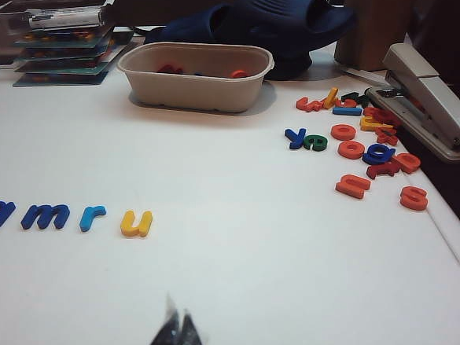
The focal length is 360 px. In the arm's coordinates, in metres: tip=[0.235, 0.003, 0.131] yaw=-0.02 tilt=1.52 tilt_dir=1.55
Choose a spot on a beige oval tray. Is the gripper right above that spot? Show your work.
Beige oval tray: at (193, 82)
Where the gripper would land: below the image
Error right in the image ≈ -0.023 m
Error up in the image ≈ 0.338 m
Image right, in the arm's axes = (cos(yaw), sin(yaw)) = (cos(-0.02), sin(-0.02)) = (1.000, -0.020)
Image up, in the arm's axes = (-sin(yaw), cos(yaw)) = (0.020, 1.000)
Move = error right * image right + error up * image up = -0.023 * (1.000, -0.020) + 0.338 * (0.020, 1.000) = (-0.016, 0.338) m
Target = tip + move = (0.235, 0.003) + (-0.016, 0.338) = (0.219, 0.341) m
Distance to move = sqrt((-0.016)^2 + 0.338^2) = 0.338 m
Lined up (within 0.02 m)? 0.338 >= 0.02, so no
